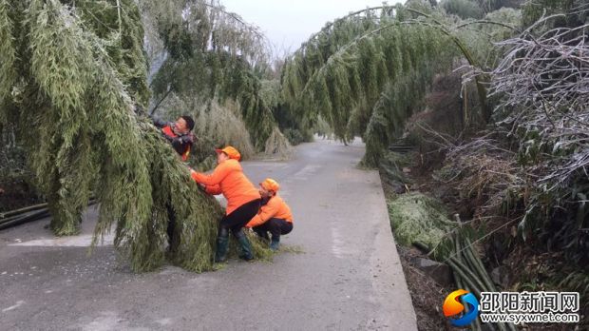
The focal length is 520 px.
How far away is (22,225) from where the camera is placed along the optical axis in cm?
783

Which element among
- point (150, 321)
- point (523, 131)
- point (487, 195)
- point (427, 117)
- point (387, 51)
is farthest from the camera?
point (427, 117)

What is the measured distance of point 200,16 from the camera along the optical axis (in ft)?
45.6

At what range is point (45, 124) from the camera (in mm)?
5344

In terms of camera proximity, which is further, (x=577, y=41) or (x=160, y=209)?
(x=577, y=41)

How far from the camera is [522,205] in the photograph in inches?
287

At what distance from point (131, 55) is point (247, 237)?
300 centimetres

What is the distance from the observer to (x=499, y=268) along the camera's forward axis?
22.9ft

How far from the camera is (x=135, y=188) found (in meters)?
5.20

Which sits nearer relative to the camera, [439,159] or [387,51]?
[387,51]

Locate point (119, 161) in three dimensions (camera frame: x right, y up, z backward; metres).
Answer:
(-1.71, 0.04, -5.05)

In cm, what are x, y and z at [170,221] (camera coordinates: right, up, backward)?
(-140, -63, -585)

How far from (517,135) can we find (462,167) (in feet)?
7.73

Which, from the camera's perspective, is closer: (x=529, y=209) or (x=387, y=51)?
(x=529, y=209)

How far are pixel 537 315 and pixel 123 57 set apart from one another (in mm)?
5797

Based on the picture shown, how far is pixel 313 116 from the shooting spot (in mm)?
11758

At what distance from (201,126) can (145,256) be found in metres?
10.4

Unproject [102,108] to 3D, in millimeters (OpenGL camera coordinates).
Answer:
(-1853, 544, -4988)

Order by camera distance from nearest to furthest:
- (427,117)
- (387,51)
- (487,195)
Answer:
(487,195) → (387,51) → (427,117)

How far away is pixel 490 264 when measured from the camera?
737 centimetres

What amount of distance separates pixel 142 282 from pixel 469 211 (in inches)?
256

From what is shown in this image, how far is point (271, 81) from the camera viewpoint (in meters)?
20.4

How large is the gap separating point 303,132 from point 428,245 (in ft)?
65.4
